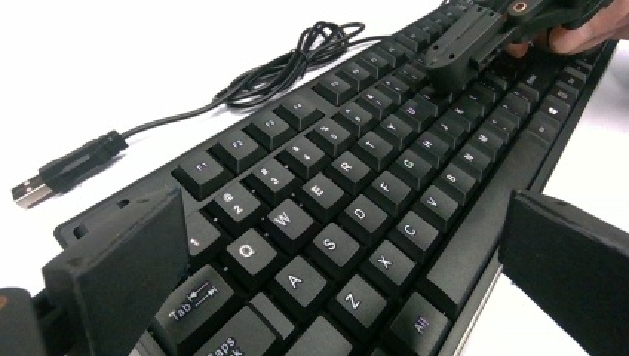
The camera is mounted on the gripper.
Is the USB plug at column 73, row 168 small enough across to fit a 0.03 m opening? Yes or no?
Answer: yes
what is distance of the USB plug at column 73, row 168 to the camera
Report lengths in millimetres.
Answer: 137 mm
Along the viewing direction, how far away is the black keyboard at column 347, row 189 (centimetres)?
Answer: 13.9 cm
